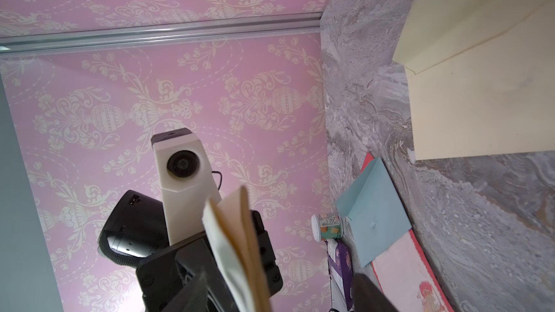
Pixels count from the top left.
from the fingertips, is the paper at x=370, y=204 under 20 centimetres away
(Y/N)
Answer: N
